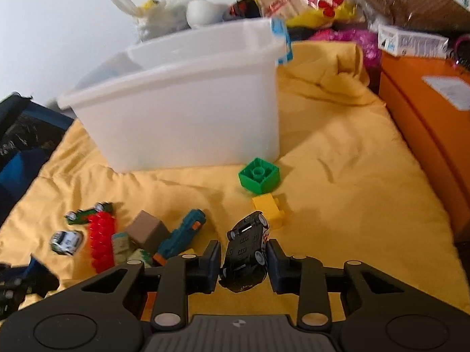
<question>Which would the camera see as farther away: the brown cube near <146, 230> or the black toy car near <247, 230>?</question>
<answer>brown cube</answer>
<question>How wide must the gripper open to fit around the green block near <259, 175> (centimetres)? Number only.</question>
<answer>3.9</answer>
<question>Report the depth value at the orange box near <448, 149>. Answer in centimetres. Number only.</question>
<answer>19.4</answer>
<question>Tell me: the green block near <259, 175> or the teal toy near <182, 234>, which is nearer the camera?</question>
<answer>teal toy</answer>
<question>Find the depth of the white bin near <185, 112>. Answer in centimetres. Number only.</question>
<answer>24.6</answer>
